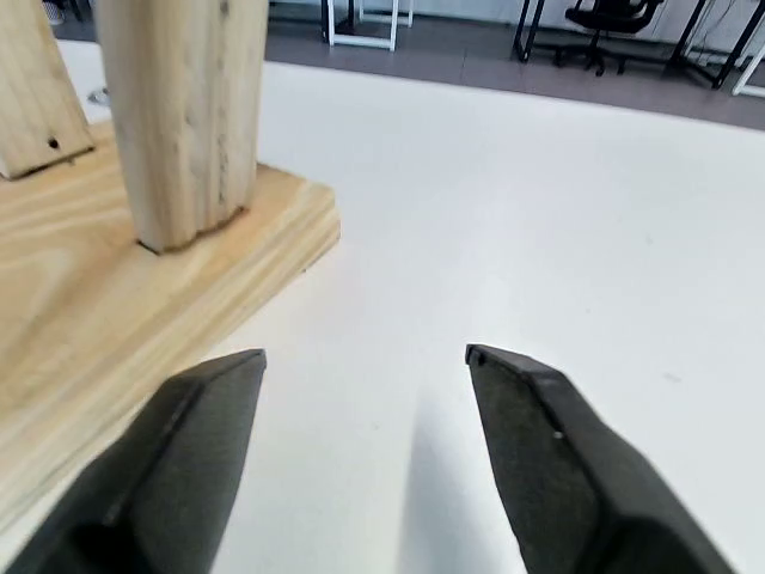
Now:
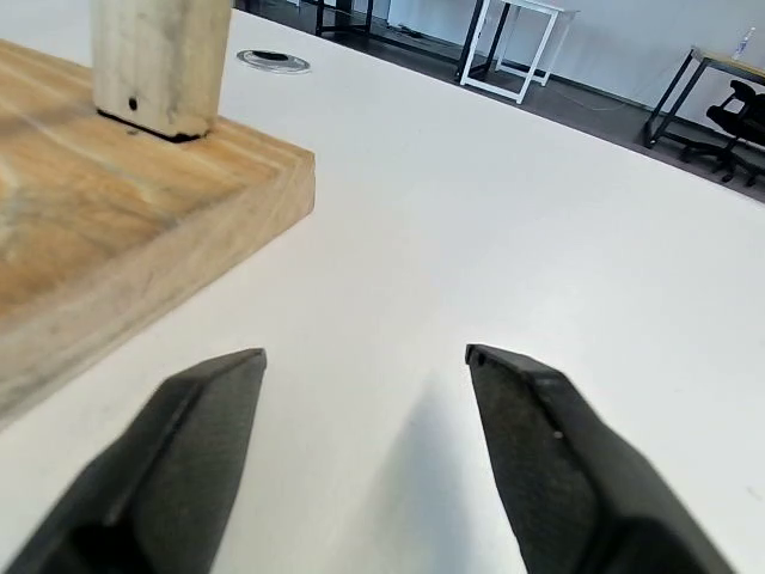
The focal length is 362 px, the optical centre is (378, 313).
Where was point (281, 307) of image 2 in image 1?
hidden
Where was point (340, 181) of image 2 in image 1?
hidden
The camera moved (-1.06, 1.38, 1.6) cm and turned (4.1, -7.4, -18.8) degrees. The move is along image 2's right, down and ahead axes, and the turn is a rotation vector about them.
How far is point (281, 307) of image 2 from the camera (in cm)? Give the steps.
Match in image 1: hidden, so can't triangulate
Depth by eye ≈ 13.7 cm
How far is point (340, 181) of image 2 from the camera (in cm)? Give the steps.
Match in image 1: hidden, so can't triangulate
Depth by eye ≈ 21.4 cm
